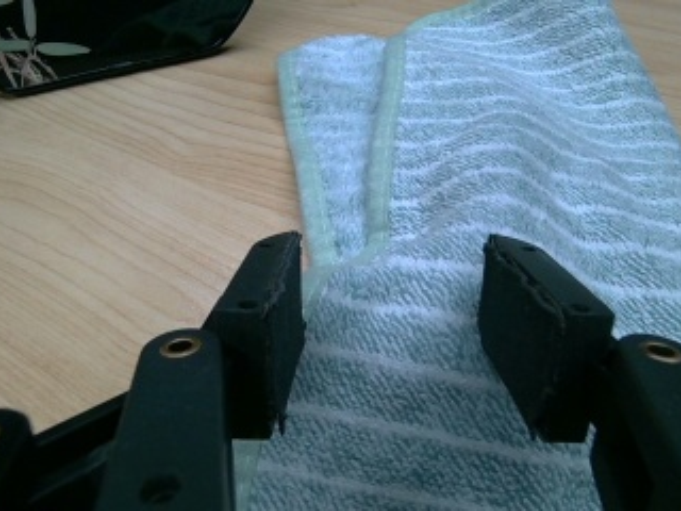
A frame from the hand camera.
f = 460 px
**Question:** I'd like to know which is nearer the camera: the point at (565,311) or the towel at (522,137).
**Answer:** the point at (565,311)

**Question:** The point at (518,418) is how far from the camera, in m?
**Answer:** about 0.086 metres

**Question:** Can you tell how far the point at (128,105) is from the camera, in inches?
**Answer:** about 8.5 inches

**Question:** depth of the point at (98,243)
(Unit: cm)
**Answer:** about 15.9 centimetres

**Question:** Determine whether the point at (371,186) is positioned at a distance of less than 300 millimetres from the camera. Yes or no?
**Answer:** yes

